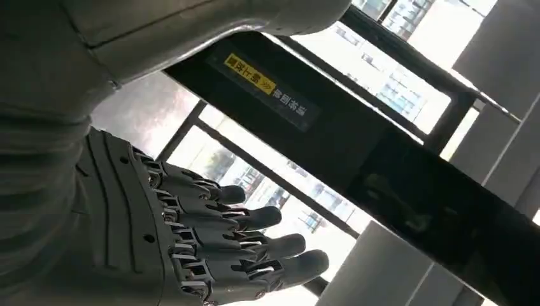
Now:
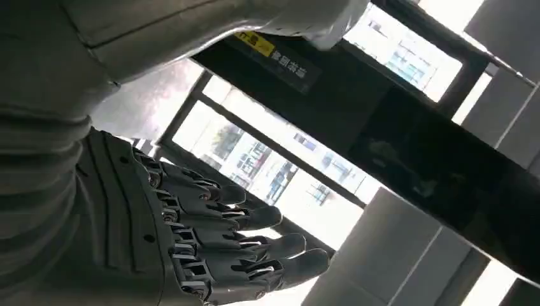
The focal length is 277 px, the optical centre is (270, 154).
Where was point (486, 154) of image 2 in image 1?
[478, 192]
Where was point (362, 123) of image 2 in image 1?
[359, 161]
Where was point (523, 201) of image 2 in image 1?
[517, 242]
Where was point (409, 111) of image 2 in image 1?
[404, 150]
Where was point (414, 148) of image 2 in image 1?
[410, 186]
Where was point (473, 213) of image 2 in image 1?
[469, 253]
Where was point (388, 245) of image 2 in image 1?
[380, 276]
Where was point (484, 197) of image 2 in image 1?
[479, 237]
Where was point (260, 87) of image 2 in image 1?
[260, 123]
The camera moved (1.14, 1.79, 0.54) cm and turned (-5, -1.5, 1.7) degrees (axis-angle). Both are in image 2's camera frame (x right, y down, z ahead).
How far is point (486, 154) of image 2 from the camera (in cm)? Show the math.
In image 1: (478, 192)
Lens distortion: small
Corrected for the turn = (478, 192) rotated by (5, 1.5, -1.7) degrees = (489, 162)
Disparity in y = 162 - 154 = 8 px, too small to triangulate
Depth by eye ≈ 45.7 cm
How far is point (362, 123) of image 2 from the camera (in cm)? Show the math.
In image 1: (359, 161)
Lens distortion: small
Corrected for the turn = (359, 161) rotated by (5, 1.5, -1.7) degrees = (367, 134)
Disparity in y = 134 - 123 = 11 px
Pixels from centre = 134 - 154 = -20 px
Depth = (focal length · move down - pixels from centre · move ahead) / disparity = (277 · 1.79 - (-20) · 0.54) / 11 = (495.83 - (-10.8)) / 11 = 506.63 / 11 = 46.1 cm
